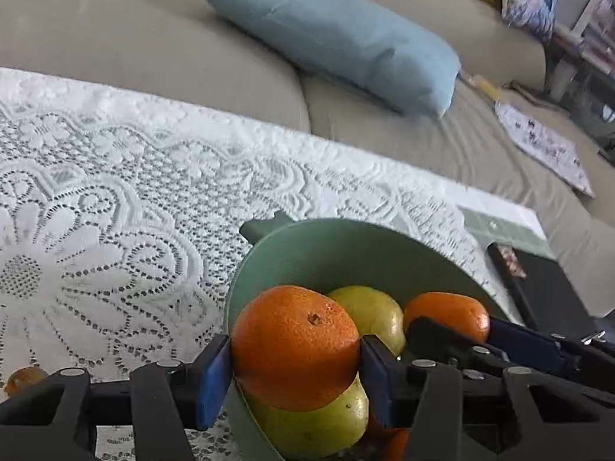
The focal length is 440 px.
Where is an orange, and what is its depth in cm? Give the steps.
Position in the image: (296, 343)
Opposite edges: (232, 346), (358, 350)
Size in the image = √((358 - 232)² + (350 - 346)²) = 126 px
True size ≈ 4.1 cm
Distance = focal length × true size / size in the image = 440 × 4.1 / 126 = 14.3 cm
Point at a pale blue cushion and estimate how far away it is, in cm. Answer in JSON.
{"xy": [328, 31], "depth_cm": 64.7}
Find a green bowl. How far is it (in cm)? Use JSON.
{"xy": [322, 255], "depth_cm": 27.2}
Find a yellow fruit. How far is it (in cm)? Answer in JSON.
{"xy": [374, 311], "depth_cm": 25.5}
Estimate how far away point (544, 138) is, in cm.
100.2
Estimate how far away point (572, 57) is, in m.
1.281
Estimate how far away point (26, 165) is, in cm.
31.1
